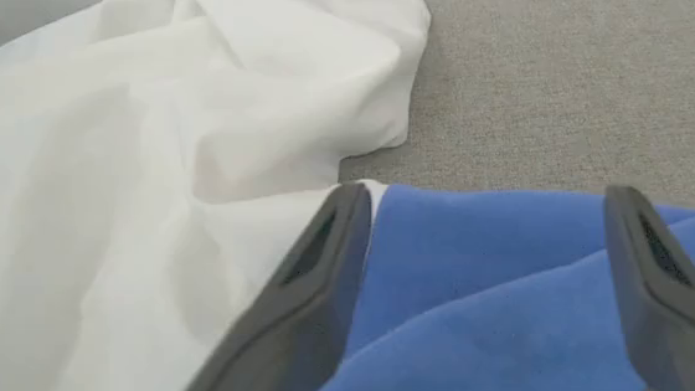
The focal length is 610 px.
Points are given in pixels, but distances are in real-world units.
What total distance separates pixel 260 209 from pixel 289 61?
89mm

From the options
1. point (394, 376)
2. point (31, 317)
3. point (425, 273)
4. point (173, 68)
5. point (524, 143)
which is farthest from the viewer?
point (173, 68)

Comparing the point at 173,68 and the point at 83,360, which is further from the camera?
the point at 173,68

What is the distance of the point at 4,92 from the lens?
0.913 ft

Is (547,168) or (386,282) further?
(547,168)

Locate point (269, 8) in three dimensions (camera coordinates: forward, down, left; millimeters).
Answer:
(273, -82, 34)

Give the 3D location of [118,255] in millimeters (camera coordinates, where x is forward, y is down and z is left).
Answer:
(211, 17, 68)

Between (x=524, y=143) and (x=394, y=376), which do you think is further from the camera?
(x=524, y=143)

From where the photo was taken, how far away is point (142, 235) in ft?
0.696

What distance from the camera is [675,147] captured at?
0.719ft

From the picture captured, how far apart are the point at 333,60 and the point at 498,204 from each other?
0.101m

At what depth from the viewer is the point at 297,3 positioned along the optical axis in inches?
10.65

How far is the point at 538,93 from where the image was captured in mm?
261

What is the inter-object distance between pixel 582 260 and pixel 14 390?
6.02 inches

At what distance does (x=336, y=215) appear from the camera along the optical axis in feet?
0.330

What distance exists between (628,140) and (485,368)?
0.425 feet

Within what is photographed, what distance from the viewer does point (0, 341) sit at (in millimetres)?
198

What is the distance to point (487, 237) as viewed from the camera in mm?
171

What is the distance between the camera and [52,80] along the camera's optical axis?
0.279 metres

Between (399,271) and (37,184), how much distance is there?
0.129 meters

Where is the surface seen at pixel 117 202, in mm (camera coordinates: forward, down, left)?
(226, 2, 75)

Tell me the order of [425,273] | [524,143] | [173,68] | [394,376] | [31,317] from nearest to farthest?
[394,376]
[425,273]
[31,317]
[524,143]
[173,68]

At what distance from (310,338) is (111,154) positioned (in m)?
0.177
